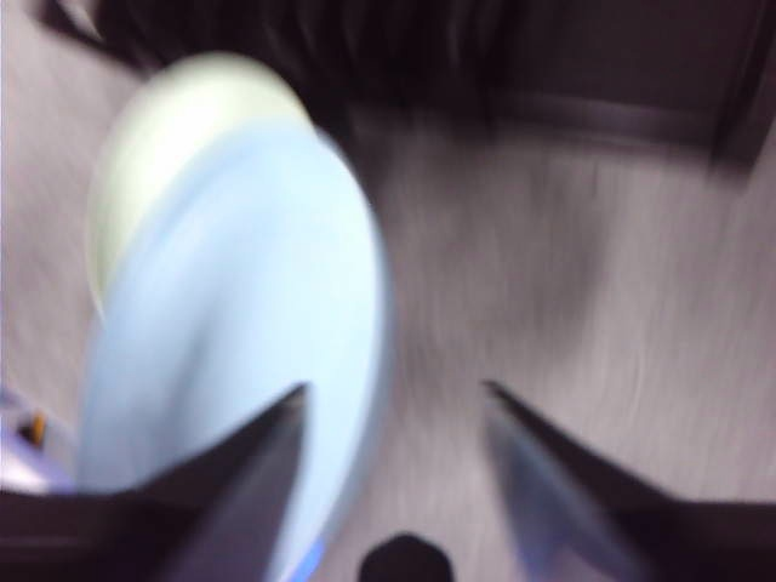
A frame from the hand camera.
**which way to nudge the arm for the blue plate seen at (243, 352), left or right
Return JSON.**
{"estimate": "left"}

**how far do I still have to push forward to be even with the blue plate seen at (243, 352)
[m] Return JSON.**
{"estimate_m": 0.093}

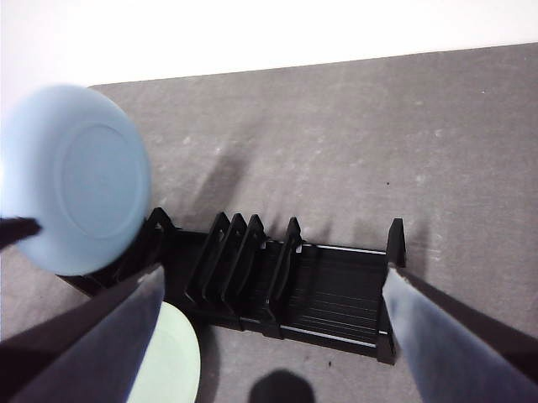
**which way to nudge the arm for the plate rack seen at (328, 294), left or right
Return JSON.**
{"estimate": "right"}

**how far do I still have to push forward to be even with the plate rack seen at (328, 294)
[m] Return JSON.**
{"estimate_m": 0.244}

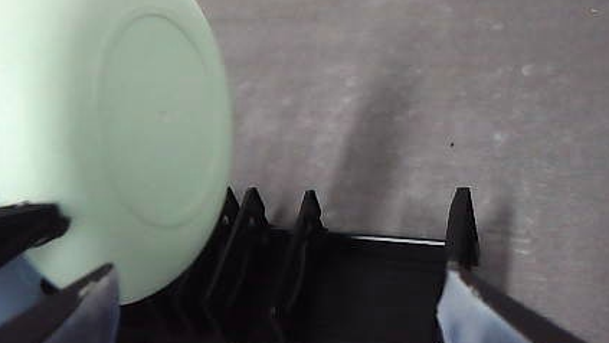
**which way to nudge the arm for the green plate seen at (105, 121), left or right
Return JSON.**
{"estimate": "left"}

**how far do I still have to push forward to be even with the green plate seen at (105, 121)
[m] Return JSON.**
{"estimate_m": 0.204}

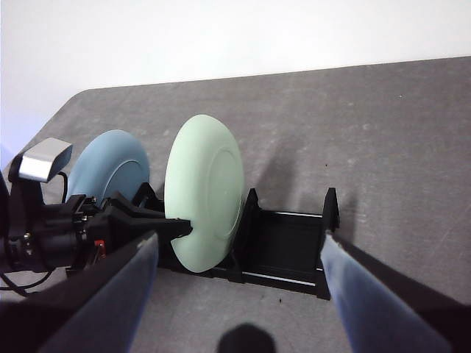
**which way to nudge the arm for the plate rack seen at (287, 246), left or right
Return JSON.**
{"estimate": "right"}

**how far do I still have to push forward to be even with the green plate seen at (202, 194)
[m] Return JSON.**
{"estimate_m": 0.205}

